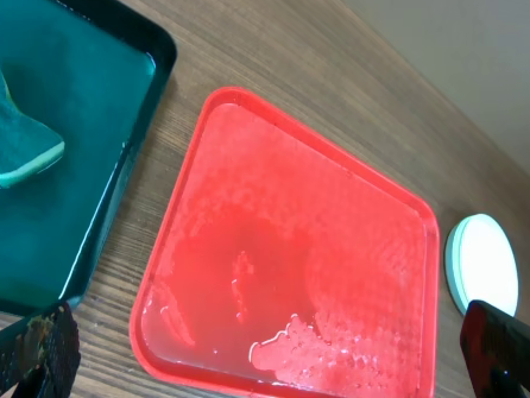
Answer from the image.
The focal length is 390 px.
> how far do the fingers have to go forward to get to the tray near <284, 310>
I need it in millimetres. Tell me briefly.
Along the tool axis, the tray near <284, 310> sits beyond the tool tip by 239 millimetres.
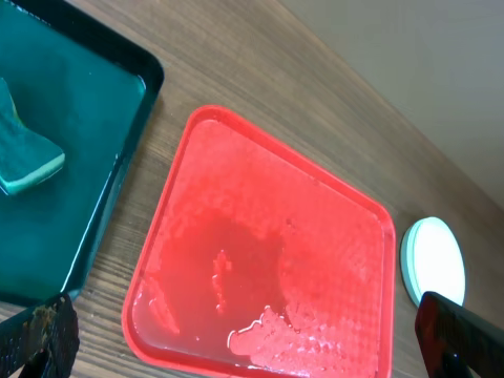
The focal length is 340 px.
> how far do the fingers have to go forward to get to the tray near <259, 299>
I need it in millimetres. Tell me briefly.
Along the tool axis, the tray near <259, 299> sits beyond the tool tip by 241 millimetres.
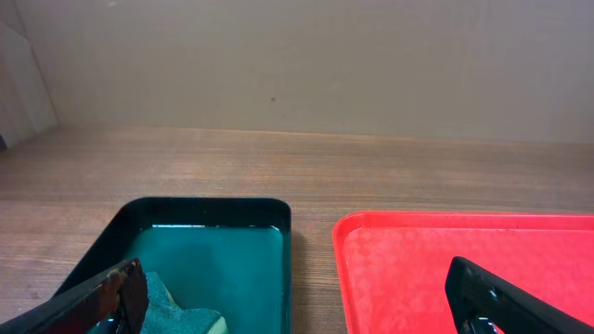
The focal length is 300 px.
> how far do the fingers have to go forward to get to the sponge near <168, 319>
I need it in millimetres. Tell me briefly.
Along the tool axis, the sponge near <168, 319> sits beyond the tool tip by 82 millimetres.
